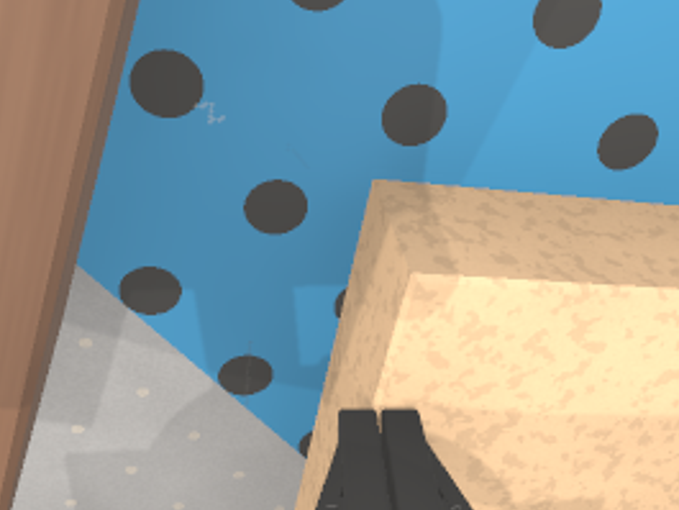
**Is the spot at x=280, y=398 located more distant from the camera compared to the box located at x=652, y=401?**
yes

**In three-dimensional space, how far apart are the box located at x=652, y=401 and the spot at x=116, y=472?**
0.103 m

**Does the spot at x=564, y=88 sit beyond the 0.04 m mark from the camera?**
yes

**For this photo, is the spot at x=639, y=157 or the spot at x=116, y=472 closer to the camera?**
the spot at x=639, y=157

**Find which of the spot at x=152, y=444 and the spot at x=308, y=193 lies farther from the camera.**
the spot at x=152, y=444

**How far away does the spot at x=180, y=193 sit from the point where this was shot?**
0.107 m

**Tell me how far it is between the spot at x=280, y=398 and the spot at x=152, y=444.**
0.029 m

